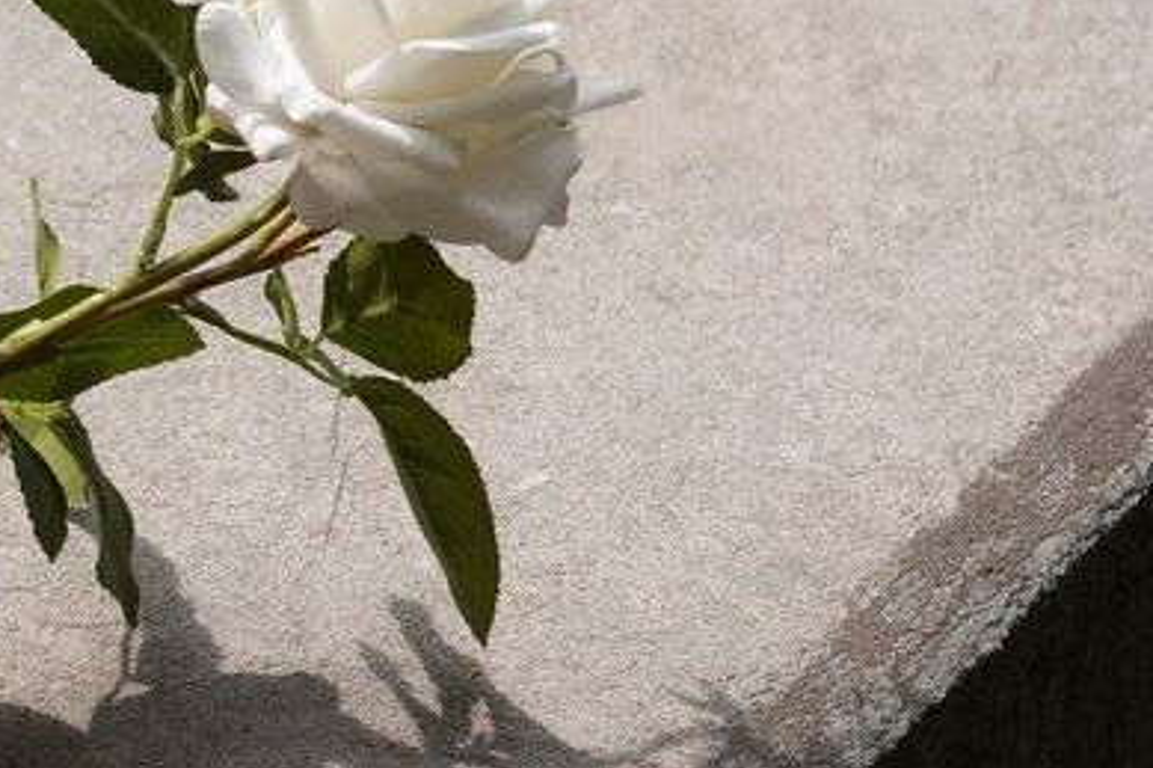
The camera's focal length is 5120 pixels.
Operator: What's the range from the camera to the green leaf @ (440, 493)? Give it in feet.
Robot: Looking through the camera, the green leaf @ (440, 493) is about 4.3 feet away.
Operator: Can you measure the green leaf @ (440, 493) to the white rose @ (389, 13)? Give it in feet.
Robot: Measured in 3D, the distance from the green leaf @ (440, 493) to the white rose @ (389, 13) is 0.5 feet.
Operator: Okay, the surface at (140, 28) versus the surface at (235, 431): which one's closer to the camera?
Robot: Between the surface at (140, 28) and the surface at (235, 431), the lens is nearest to the surface at (140, 28).
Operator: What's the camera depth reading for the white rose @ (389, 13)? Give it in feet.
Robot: Looking through the camera, the white rose @ (389, 13) is about 3.9 feet away.
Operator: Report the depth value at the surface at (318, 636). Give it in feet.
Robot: The surface at (318, 636) sits 4.6 feet from the camera.
